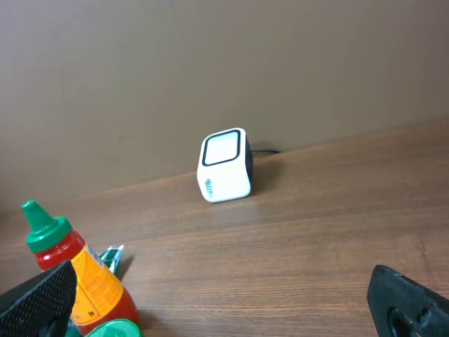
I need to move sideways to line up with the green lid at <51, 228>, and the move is 162 mm to the left.
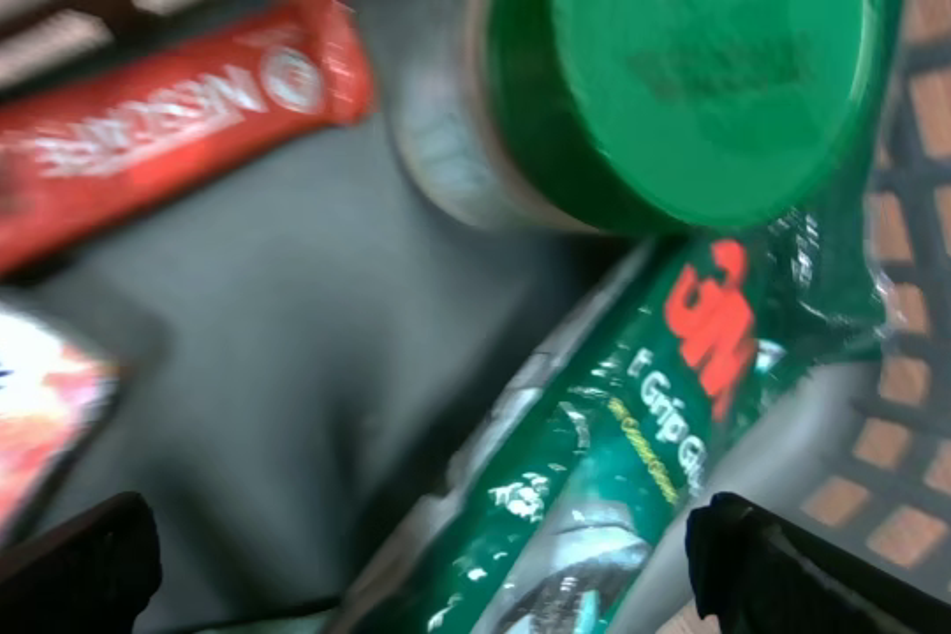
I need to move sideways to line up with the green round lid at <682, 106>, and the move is 40 mm to the right.
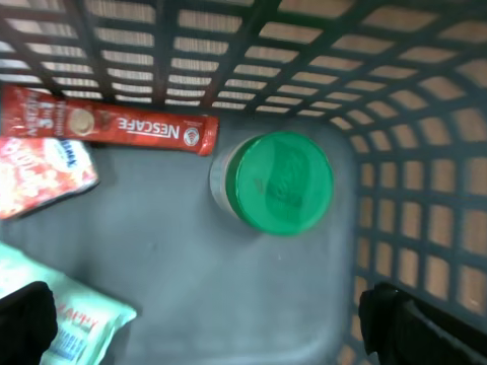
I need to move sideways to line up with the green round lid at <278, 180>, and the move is 41 mm to the right.
